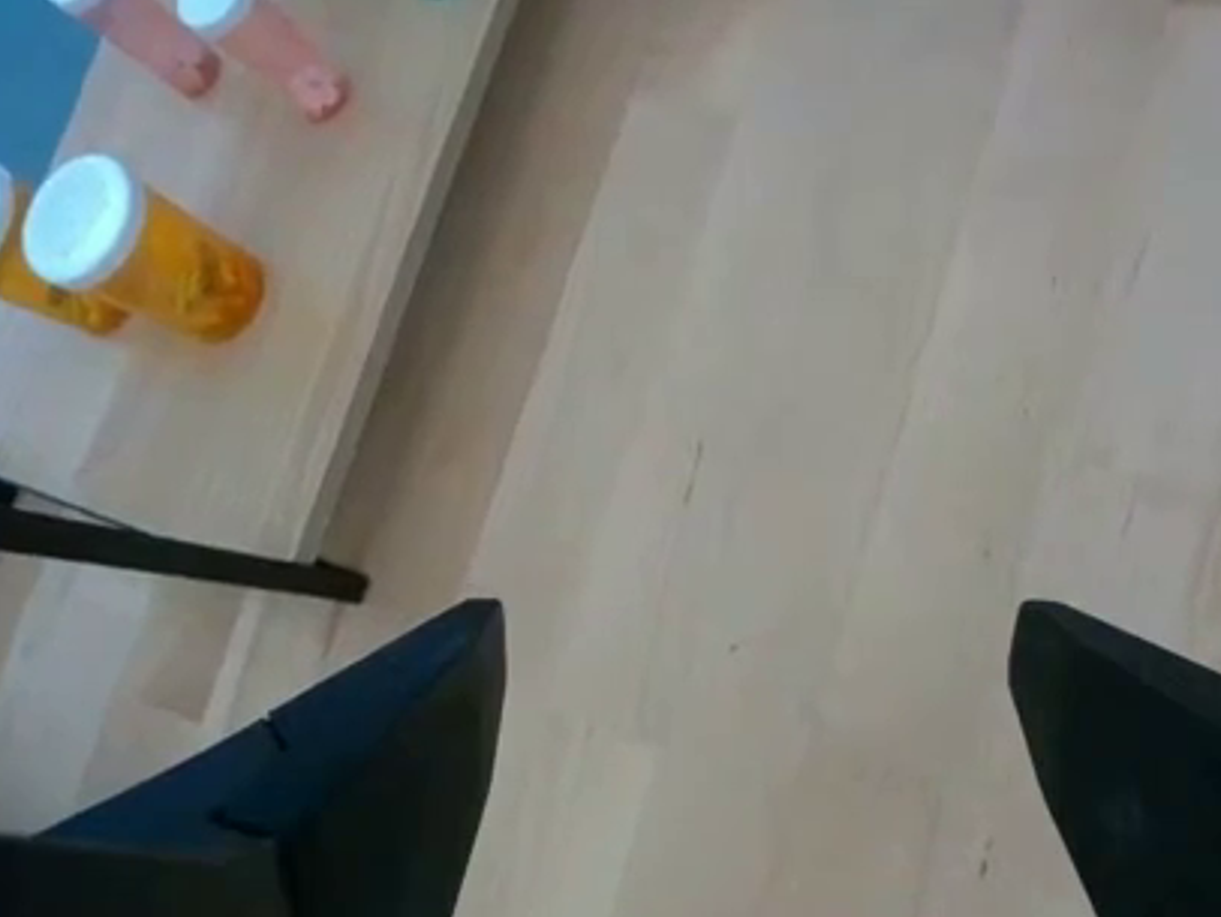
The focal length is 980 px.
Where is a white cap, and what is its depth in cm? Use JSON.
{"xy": [88, 205], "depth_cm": 31.0}
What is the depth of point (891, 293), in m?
0.338
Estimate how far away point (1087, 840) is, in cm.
9.0
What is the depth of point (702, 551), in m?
0.340
